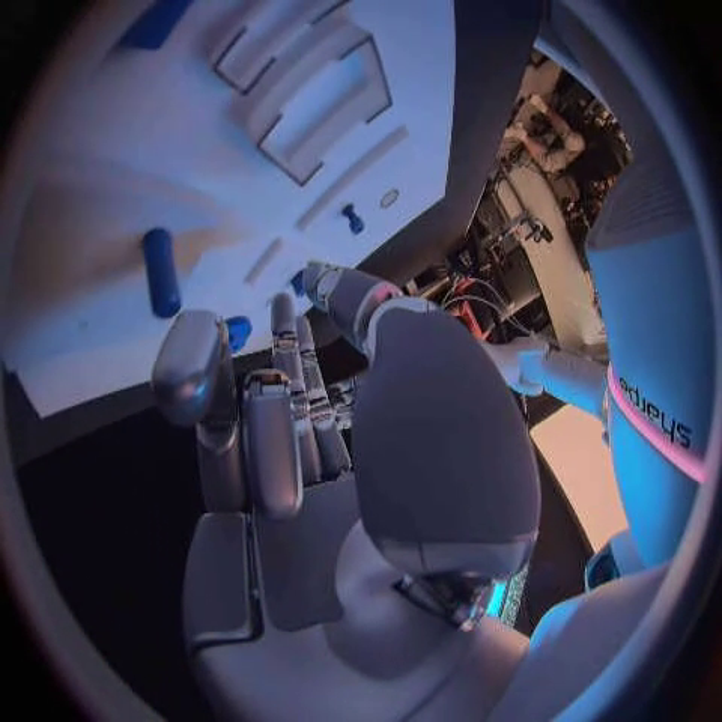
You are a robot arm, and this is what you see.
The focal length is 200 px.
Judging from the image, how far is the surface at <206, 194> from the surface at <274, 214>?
I'd say 0.054 meters.
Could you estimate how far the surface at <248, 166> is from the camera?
About 0.085 meters from the camera.
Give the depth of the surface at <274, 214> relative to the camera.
That's 0.128 meters.
